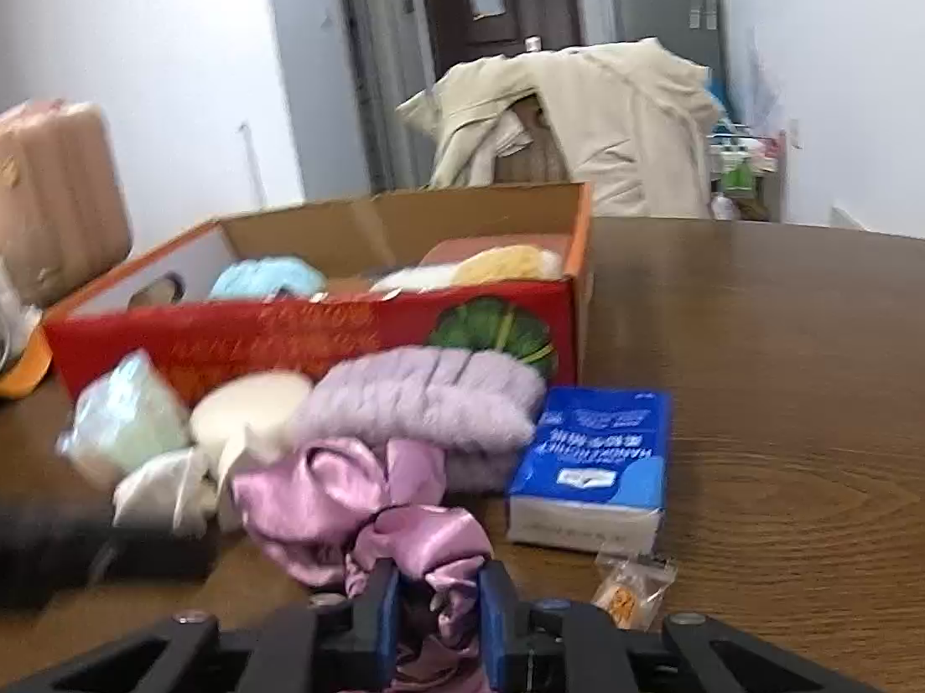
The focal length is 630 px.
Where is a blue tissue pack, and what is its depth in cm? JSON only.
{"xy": [587, 487], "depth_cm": 20.3}
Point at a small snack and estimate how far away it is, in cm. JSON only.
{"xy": [634, 585], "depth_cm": 17.9}
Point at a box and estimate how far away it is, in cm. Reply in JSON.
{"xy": [200, 343], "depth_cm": 30.4}
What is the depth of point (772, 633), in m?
0.17
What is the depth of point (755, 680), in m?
0.07
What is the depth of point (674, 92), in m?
0.88
